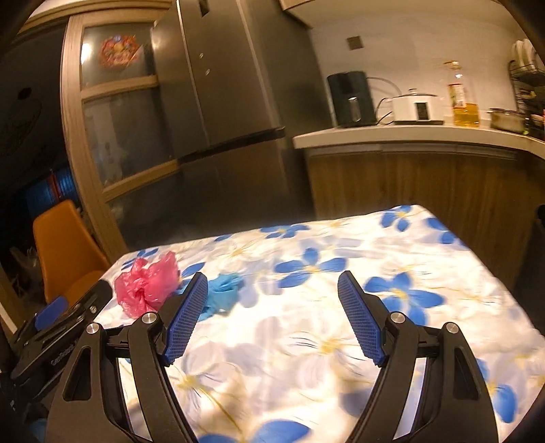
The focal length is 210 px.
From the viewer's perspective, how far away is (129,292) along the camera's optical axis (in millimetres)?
217

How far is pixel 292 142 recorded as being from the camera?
31.71 inches

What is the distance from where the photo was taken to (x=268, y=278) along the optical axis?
281 millimetres

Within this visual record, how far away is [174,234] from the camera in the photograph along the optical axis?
4.069ft

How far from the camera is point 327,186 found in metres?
0.841

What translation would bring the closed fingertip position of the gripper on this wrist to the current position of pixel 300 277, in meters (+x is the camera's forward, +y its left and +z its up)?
(0.138, -0.037, -0.035)

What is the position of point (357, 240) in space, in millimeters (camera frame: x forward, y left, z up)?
(333, -145, -28)

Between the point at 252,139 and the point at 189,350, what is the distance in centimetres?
74.8

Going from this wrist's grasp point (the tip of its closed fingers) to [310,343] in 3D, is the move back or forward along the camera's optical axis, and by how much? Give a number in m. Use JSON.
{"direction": "forward", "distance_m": 0.042}

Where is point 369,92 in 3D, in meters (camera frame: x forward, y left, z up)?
(0.846, -0.505, 0.674)

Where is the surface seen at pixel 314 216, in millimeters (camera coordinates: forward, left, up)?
(958, -201, 32)

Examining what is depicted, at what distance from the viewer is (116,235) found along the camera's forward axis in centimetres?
89.9

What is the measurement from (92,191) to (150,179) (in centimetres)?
35.6

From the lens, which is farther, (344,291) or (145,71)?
(145,71)

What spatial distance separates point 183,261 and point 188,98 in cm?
86.0

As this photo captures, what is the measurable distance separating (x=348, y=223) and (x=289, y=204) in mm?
443

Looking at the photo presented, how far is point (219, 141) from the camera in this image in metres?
0.866

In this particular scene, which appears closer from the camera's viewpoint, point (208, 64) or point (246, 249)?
point (246, 249)

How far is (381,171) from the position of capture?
0.682 meters

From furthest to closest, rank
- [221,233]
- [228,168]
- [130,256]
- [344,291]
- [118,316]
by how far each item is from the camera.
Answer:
[221,233], [228,168], [130,256], [118,316], [344,291]

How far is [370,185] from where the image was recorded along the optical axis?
2.396ft

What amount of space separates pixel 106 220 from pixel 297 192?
970 millimetres

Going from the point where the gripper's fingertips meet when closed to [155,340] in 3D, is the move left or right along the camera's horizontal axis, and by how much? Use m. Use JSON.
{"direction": "left", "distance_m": 0.044}

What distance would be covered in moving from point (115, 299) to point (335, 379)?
365 mm

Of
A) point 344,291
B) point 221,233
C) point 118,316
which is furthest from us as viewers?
point 221,233

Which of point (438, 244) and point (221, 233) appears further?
point (221, 233)

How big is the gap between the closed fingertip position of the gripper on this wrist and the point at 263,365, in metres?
0.098
